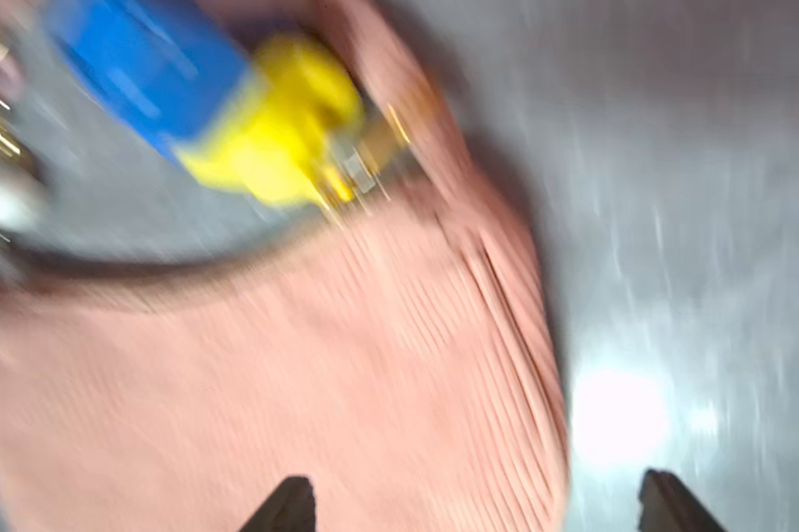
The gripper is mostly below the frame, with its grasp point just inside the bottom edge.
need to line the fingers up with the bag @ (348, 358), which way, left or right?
left
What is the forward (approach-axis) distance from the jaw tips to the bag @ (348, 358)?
0.091 meters
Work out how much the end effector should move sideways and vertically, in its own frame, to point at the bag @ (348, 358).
0.048 meters to the left and 0.049 meters down
